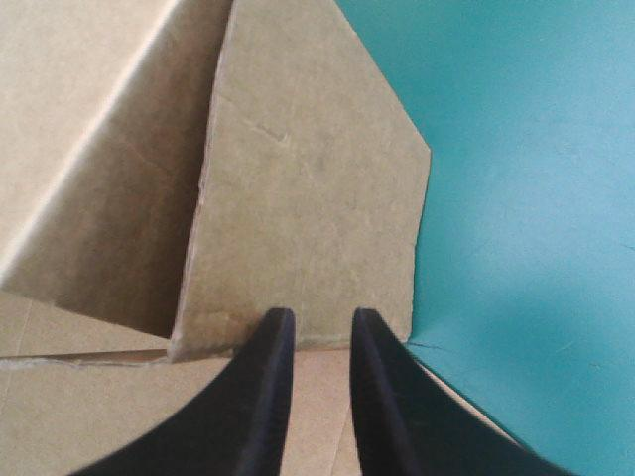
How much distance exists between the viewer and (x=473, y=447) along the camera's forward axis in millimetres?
66

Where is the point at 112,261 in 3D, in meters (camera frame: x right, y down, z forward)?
(-0.036, 0.008, 0.087)

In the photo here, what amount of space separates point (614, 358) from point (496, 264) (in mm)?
63

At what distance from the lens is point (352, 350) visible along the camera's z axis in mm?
110

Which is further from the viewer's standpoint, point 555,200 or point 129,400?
point 129,400

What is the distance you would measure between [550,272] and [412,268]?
0.064m

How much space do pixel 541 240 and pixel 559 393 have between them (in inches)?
2.76

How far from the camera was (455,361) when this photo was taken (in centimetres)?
24.5

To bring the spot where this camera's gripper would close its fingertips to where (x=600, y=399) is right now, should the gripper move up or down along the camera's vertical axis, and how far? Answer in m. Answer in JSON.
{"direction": "down", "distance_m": 0.049}

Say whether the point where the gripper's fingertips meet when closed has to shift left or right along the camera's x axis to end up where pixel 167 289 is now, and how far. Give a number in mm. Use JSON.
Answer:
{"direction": "left", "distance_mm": 31}

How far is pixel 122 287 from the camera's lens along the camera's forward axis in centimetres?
8.9

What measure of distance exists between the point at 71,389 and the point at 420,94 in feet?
1.024

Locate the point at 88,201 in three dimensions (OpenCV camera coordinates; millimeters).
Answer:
(-38, -2, 83)

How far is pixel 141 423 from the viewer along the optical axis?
32.6cm

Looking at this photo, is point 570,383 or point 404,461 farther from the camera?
point 570,383

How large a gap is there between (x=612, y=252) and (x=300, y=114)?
0.565 ft

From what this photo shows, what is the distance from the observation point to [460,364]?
0.244 m

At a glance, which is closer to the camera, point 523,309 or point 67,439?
point 523,309

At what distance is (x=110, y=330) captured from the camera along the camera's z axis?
1.137ft

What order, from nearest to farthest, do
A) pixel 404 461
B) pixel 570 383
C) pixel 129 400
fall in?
pixel 404 461 → pixel 570 383 → pixel 129 400

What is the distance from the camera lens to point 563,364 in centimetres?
22.7

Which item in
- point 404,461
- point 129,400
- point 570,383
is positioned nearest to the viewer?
point 404,461

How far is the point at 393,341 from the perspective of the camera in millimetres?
101

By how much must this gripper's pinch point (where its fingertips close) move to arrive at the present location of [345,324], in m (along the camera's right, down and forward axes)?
(0.009, 0.006, 0.048)

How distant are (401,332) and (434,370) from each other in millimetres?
28

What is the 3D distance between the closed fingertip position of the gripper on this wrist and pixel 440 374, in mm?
147

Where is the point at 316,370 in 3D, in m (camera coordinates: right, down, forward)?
(0.000, 0.087, 0.275)
